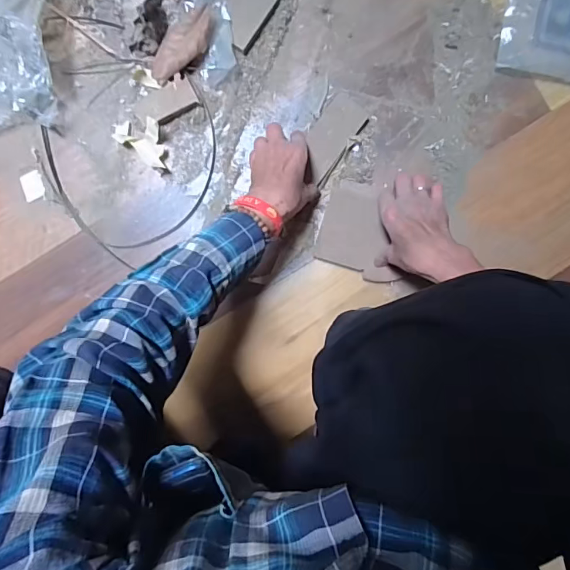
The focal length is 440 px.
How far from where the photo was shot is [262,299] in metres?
0.618

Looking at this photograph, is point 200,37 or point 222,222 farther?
point 200,37

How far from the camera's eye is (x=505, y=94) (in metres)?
0.578

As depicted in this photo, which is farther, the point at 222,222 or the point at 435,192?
the point at 435,192

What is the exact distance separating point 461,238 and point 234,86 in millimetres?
371

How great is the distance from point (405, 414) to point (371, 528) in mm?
61

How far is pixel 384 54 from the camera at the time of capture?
582mm

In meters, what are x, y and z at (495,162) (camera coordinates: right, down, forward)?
(0.292, -0.169, 0.580)

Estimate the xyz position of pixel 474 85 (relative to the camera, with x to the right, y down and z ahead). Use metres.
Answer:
(0.263, -0.276, 0.580)

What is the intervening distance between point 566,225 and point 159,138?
1.870 ft

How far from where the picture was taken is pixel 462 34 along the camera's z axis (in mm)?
575

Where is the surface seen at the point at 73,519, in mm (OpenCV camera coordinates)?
(-104, 116, 230)

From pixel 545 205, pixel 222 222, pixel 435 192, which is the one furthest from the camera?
pixel 545 205

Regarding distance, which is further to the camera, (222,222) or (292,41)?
(292,41)

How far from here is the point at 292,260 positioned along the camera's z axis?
611 mm

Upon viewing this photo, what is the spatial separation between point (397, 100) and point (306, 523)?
0.537 m

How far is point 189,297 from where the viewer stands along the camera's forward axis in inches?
15.45

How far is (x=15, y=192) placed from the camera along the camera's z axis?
2.044 ft

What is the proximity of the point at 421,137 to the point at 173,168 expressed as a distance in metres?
0.344

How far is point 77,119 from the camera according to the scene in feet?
2.023

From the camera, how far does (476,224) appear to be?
0.579 metres

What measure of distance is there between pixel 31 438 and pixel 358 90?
0.535 m

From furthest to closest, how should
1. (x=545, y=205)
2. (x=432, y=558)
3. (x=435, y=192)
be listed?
(x=545, y=205)
(x=435, y=192)
(x=432, y=558)
